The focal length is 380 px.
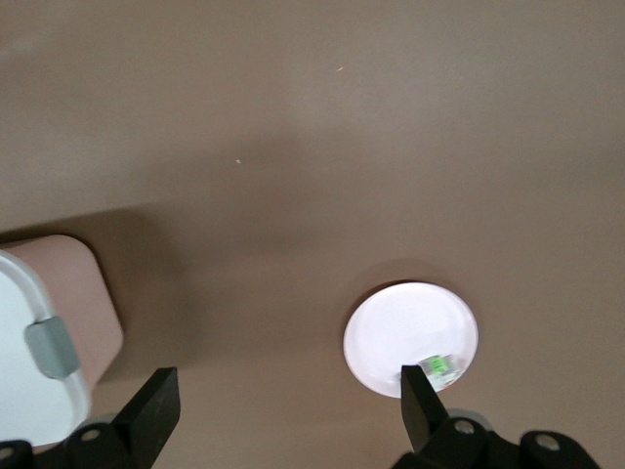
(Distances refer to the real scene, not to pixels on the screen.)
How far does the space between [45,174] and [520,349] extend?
701 mm

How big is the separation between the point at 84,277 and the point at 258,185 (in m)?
0.249

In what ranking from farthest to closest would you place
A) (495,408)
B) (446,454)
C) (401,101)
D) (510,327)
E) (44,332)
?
(495,408)
(510,327)
(401,101)
(44,332)
(446,454)

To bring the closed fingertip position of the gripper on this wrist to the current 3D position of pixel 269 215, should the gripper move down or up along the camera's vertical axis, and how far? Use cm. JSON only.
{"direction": "up", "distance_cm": 8.7}

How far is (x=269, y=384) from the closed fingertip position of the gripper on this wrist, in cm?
44.8

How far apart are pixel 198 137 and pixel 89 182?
0.162m

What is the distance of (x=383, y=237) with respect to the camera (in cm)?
50.5

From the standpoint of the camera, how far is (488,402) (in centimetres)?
57.3

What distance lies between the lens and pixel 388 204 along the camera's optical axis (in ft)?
1.615

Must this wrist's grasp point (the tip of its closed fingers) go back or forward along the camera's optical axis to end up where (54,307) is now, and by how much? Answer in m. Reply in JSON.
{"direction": "forward", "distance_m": 0.230}

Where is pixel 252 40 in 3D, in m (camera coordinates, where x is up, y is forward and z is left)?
(0.230, 0.441, 0.073)

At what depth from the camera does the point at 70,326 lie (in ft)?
1.368

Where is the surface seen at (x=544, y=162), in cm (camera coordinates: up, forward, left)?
(9.2, 47.1, -28.9)

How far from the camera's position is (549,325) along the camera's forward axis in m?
0.534

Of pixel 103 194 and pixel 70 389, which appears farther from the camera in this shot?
pixel 103 194

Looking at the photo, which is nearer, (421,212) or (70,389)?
(70,389)

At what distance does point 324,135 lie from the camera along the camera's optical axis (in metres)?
0.470

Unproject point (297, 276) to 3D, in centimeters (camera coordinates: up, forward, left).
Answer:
(-5.5, 52.4, 2.4)

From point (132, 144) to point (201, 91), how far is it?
114mm

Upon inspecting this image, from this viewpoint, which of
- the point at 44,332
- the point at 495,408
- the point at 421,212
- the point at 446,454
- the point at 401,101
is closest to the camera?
the point at 446,454

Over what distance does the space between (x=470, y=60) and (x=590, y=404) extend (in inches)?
21.05

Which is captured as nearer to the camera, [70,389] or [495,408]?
[70,389]

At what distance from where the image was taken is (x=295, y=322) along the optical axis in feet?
1.787

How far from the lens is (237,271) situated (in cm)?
52.5

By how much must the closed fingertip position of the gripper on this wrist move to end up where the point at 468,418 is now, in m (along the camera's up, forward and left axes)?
(0.008, -0.057, -0.054)

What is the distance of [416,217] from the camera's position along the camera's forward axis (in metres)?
0.496

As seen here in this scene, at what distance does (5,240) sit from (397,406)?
0.618 meters
